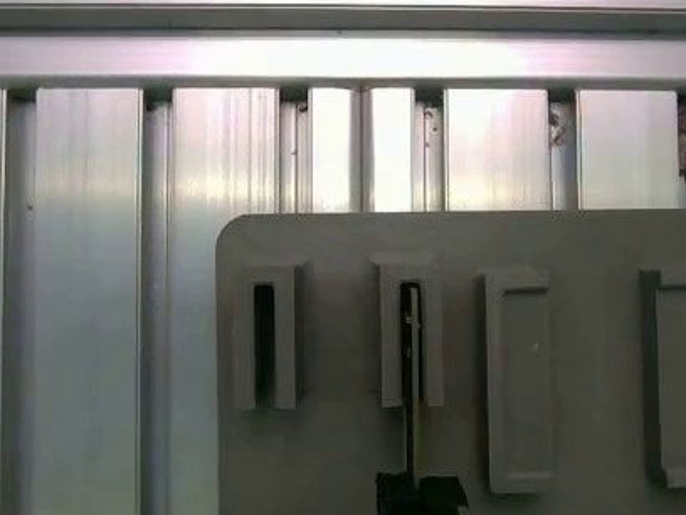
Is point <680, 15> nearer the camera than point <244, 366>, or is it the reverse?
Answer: Looking at point <680, 15> and point <244, 366>, the camera sits closer to point <244, 366>.
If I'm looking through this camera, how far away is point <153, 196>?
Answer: Along the camera's viewing axis, point <153, 196> is 19.7 centimeters out.
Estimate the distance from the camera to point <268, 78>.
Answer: The scene depth at point <268, 78> is 19.6 centimeters.
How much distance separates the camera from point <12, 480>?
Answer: Point <12, 480> sits 19.4 centimeters from the camera.
